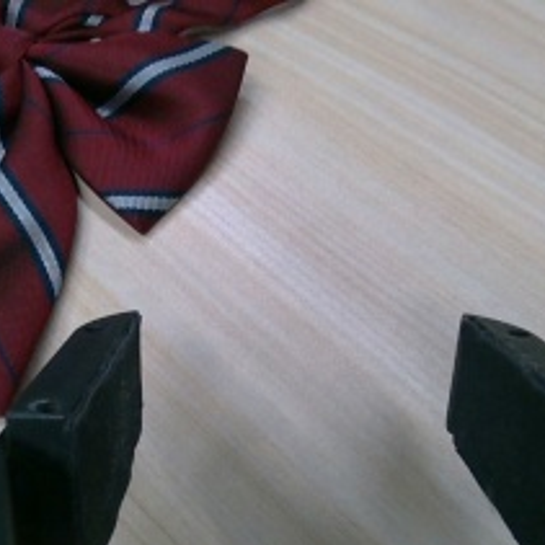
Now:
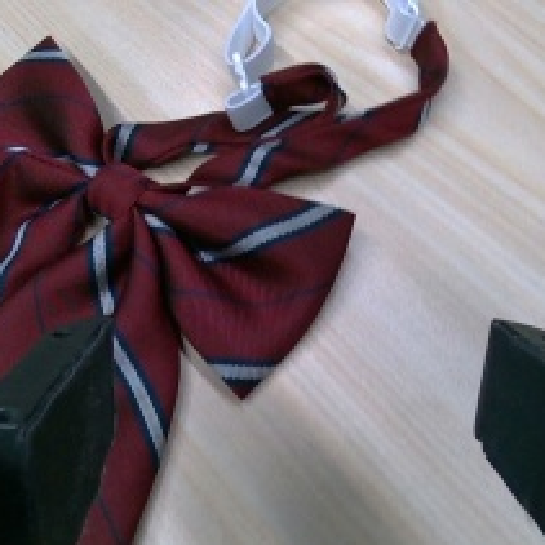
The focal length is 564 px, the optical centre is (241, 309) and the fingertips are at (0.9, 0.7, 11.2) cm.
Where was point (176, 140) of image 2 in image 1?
[70, 11]
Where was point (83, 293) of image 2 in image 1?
out of view
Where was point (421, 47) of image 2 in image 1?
out of view
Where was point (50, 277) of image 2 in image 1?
out of view
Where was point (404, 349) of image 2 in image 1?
[307, 178]
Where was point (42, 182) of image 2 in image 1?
out of view
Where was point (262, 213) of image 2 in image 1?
[151, 51]
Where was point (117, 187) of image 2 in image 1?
[5, 42]
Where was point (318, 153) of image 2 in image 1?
[211, 12]
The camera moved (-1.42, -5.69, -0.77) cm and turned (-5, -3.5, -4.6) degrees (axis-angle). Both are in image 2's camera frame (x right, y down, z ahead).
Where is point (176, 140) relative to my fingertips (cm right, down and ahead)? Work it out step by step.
Match in image 1: (70, 11)
Lens distortion: small
Corrected for the turn = (70, 11) rotated by (5, 3.5, 4.6) degrees = (126, -62)
Shift in y = -62 - 140 = -202 px
Pixels from centre = -62 - 309 = -371 px
Depth = (focal length * move down - pixels from centre * move ahead) / shift = (564 * (-5.69) - (-371) * (-0.77)) / (-202) = (-3209.16 - 285.67) / (-202) = -3494.83 / (-202) = 17.3 cm
Right of the camera = (x - centre x) * depth / focal length = (176 - 241) * 17.3 / 564 = -2.0 cm
Down from the camera = (y - centre y) * depth / focal length = (140 - 309) * 17.3 / 564 = -5.2 cm
Offset = (right, down, depth) - fingertips = (-2.0, -5.2, 17.3) - (0.9, 0.7, 11.2) = (-2.9, -5.9, 6.1) cm
Between the fingers? no
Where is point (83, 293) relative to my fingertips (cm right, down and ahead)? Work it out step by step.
Match in image 1: out of view, so can't triangulate
Depth: about 15.6 cm
Right of the camera = (x - centre x) * depth / focal length = (83 - 241) * 15.6 / 564 = -4.4 cm
Down from the camera = (y - centre y) * depth / focal length = (293 - 309) * 15.6 / 564 = -0.4 cm
Offset = (right, down, depth) - fingertips = (-4.4, -0.4, 15.6) - (0.9, 0.7, 11.2) = (-5.3, -1.1, 4.4) cm
Between the fingers? no
